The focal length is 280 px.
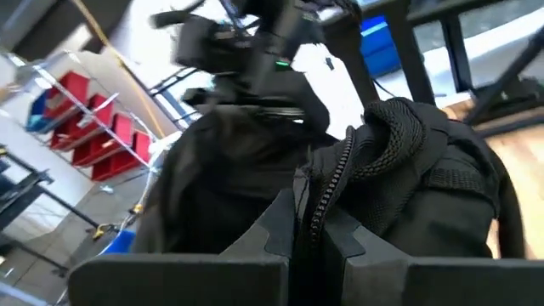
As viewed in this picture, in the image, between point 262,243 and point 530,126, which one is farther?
point 530,126

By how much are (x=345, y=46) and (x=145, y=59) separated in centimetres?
329.7

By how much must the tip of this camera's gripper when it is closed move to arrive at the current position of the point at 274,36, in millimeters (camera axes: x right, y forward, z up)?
(-10, 126, 122)

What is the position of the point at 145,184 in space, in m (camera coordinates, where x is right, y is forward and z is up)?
(-1.656, 3.528, -0.375)

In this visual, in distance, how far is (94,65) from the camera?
10.406 ft

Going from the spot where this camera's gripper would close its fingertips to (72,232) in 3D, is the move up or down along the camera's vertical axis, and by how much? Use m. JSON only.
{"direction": "down", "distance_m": 0.978}

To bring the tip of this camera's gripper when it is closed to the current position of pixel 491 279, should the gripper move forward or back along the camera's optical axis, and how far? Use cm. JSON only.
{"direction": "back", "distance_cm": 7.4}

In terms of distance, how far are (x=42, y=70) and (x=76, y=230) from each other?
6.527 ft

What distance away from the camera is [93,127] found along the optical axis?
10.834 ft

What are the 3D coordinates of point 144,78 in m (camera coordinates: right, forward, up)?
(-1.577, 3.310, 0.934)

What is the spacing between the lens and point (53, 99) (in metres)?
3.180

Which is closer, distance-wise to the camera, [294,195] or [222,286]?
[222,286]

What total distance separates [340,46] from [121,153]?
378.8 centimetres

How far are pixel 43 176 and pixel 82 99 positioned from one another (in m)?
0.968

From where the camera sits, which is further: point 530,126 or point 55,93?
point 55,93

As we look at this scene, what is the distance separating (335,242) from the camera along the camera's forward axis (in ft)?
0.212

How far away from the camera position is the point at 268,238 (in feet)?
0.214

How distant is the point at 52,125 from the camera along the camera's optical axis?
3.344 metres

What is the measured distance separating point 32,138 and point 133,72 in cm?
161.1

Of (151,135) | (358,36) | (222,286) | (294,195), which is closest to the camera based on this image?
(222,286)

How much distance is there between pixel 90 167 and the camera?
3.852 meters

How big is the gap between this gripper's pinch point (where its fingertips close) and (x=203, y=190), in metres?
0.138

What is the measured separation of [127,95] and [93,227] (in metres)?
1.720

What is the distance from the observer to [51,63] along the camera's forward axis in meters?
3.021

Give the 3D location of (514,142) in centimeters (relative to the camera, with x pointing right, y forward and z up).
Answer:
(52.6, 59.5, 2.9)

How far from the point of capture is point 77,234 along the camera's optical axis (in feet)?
11.491

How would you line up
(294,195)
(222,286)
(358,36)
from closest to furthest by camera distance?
(222,286) → (294,195) → (358,36)
